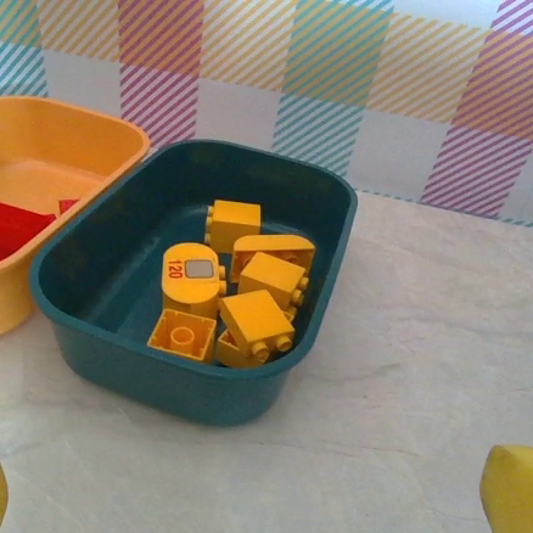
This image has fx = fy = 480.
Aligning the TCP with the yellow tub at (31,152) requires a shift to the left.
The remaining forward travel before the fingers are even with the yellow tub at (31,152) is 39.3 centimetres.
